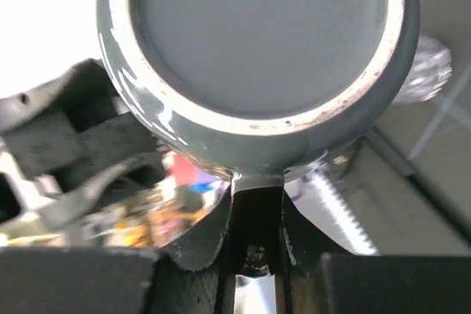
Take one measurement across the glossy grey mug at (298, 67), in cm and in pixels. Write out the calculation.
Physical span: about 8.0 cm
Opposite edges: (106, 67), (409, 67)
Apparent span = 409 - 106 = 303 px
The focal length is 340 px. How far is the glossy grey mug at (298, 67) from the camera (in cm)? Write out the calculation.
Distance from the camera = focal length * physical span / apparent span = 340 * 8.0 / 303 = 9.0 cm
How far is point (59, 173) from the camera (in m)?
0.25
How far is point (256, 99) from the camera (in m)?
0.09
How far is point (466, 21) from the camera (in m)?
0.33
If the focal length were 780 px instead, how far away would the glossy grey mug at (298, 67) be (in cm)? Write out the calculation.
Distance from the camera = focal length * physical span / apparent span = 780 * 8.0 / 303 = 20.6 cm
